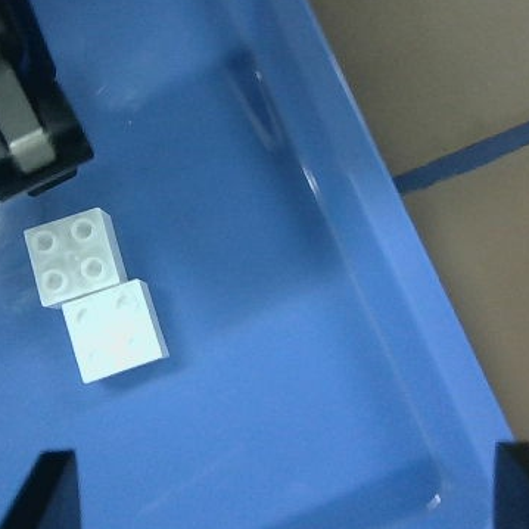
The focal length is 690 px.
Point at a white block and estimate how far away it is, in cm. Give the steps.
Location: (115, 333)
Edge pixels: (72, 343), (156, 317)
Span in the image = sqrt((156 - 72)^2 + (343 - 317)^2) = 88 px
Actual span ≈ 3.3 cm
Depth = focal length * actual span / span in the image = 690 * 3.3 / 88 = 25.9 cm
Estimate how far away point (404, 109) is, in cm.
29.1
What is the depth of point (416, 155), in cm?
28.7
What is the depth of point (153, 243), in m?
0.286
